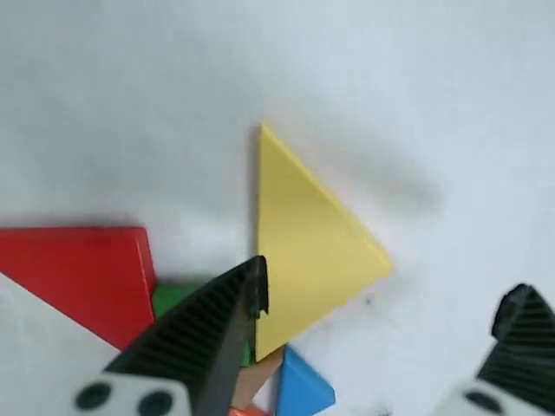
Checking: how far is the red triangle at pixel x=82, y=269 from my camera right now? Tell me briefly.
Approximately 15.3 cm.

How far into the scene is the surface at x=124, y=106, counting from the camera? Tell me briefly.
Around 13.4 cm.

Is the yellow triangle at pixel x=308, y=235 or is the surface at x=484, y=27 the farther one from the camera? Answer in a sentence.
The yellow triangle at pixel x=308, y=235 is the farther one.

